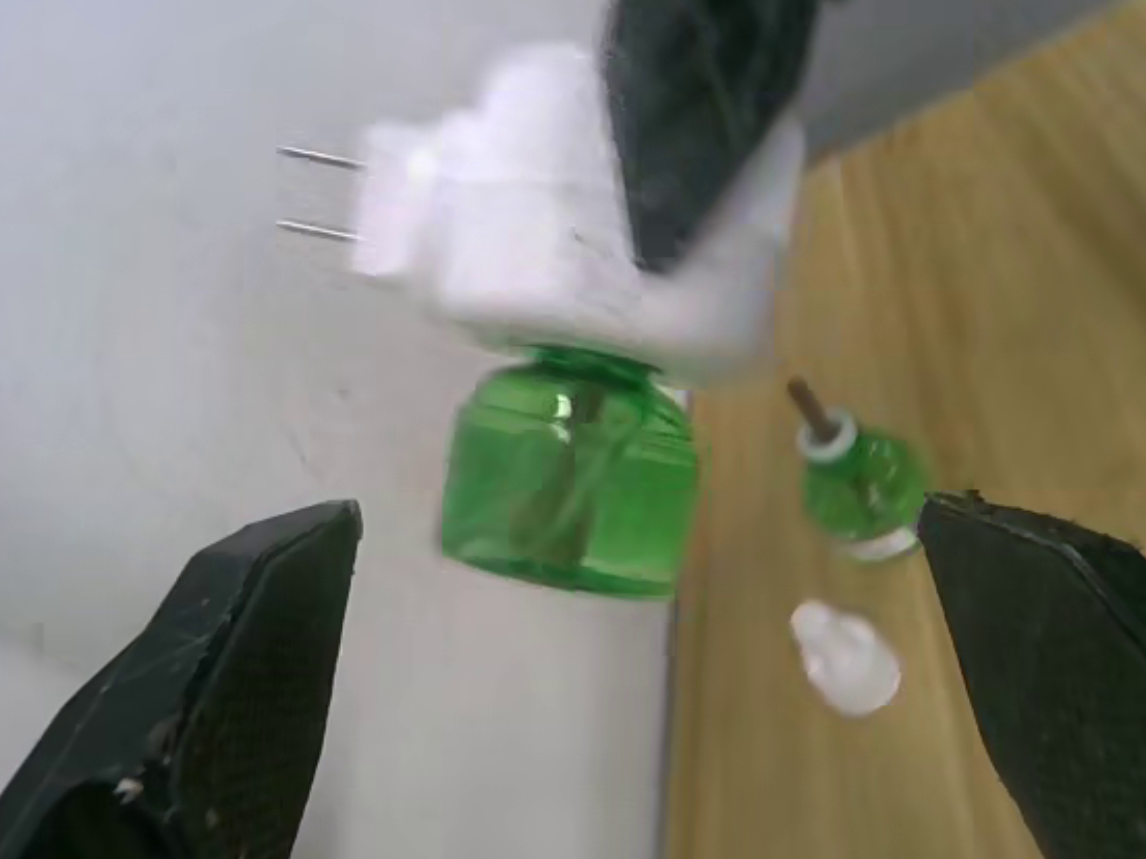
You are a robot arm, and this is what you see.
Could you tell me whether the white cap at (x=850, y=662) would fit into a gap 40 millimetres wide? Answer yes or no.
Yes
